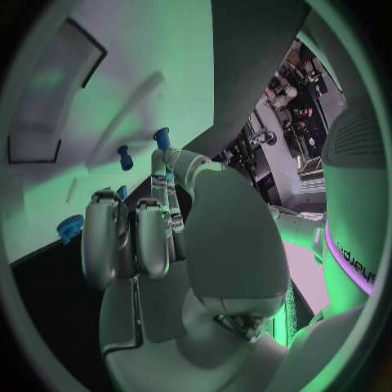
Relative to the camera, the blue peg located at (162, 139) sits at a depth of 12.2cm.
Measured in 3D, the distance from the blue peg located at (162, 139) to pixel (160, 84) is 5.4cm.
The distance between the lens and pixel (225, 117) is 22.6cm.
